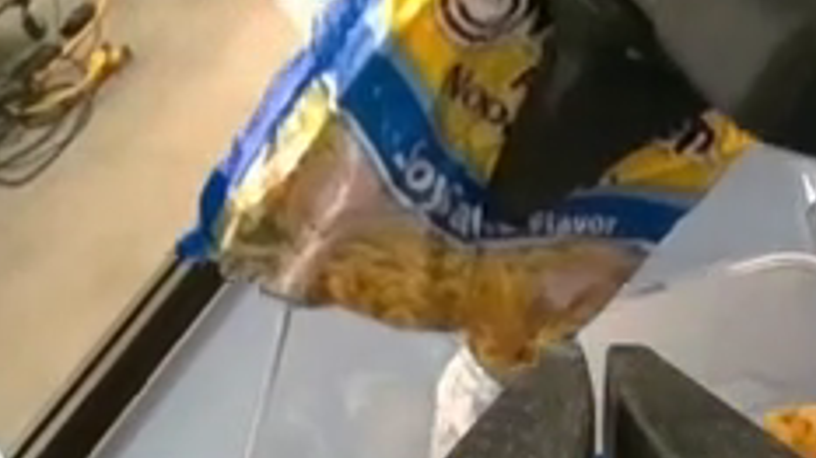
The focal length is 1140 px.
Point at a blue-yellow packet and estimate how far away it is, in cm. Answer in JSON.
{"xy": [348, 218], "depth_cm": 26.0}
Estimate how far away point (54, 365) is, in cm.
201.0
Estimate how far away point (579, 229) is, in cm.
27.7
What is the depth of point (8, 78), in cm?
304.8
